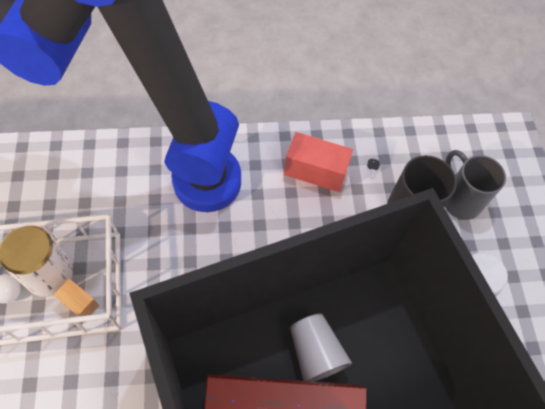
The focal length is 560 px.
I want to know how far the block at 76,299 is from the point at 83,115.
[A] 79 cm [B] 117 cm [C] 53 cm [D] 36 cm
[B]

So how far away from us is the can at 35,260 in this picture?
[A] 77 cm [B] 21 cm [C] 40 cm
[A]

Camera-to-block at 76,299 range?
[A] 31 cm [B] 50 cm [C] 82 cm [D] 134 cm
[C]

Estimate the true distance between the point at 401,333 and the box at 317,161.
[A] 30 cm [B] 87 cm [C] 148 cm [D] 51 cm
[A]

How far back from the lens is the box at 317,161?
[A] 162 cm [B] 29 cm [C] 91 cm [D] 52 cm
[C]

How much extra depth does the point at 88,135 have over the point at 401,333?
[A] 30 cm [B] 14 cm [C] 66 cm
[B]

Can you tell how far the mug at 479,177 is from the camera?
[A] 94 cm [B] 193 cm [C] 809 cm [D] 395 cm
[A]

